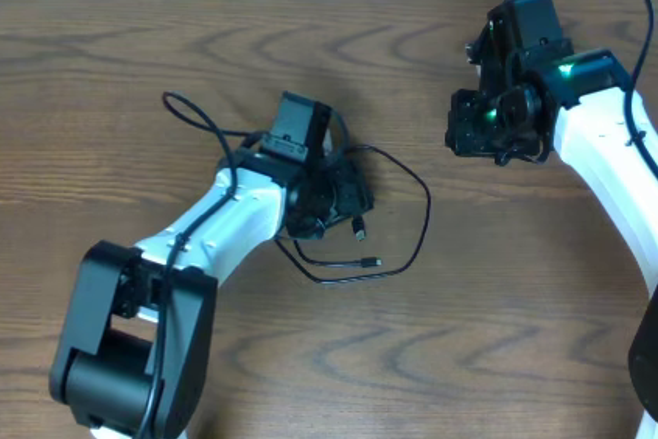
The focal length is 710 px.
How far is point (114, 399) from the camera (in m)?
0.487
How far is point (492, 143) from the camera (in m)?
0.749
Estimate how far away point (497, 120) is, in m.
0.714
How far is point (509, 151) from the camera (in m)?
0.768
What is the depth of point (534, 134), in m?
0.688
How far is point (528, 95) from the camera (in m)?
0.596
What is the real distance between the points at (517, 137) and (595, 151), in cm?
16.7
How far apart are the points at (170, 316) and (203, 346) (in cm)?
4.2
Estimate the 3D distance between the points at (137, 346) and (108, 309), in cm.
3.9
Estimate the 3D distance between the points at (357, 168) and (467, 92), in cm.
16.5
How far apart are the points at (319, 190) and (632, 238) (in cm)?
35.6
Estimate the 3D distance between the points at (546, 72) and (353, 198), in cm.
29.1
